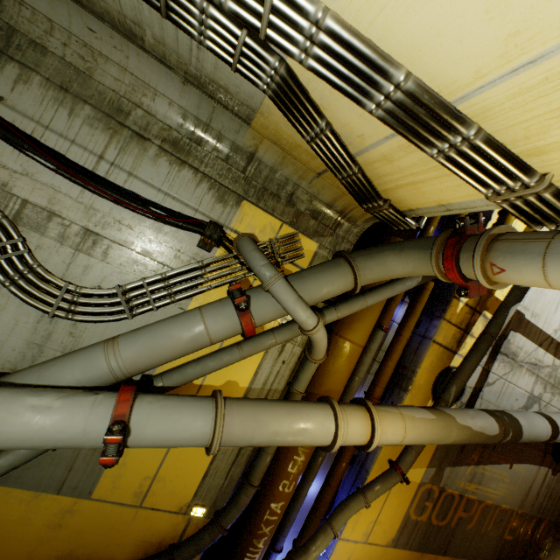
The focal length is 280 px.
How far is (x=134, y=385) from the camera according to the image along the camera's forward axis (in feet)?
9.39

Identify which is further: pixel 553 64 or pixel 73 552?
pixel 73 552

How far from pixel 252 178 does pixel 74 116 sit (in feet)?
6.91

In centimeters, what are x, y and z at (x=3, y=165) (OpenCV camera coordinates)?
(-298, -123, 302)

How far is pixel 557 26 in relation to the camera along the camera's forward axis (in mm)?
1260

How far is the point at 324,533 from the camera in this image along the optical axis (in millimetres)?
4422

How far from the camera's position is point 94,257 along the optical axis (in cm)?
339

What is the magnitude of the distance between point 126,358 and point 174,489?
2460 mm

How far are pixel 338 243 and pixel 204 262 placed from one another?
208 cm

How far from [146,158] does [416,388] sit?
5.81 m

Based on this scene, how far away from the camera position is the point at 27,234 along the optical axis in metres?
3.15

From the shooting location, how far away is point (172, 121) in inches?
136

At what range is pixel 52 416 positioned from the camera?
95.1 inches

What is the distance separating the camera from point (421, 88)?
1719 mm

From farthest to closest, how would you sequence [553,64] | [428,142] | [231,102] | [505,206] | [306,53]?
[231,102] → [505,206] → [428,142] → [306,53] → [553,64]

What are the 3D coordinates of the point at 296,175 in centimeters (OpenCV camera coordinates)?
(22, -145, 388)

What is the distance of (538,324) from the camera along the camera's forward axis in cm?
625

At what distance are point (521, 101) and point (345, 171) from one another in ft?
5.27

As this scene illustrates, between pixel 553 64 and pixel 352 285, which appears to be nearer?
pixel 553 64

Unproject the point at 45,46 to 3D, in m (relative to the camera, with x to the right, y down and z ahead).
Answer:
(-2.51, -2.50, 3.01)

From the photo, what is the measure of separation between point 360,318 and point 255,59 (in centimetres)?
354

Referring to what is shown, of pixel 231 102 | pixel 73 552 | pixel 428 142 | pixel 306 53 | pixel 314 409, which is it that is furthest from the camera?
pixel 73 552

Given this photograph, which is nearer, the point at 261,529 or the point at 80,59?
the point at 80,59
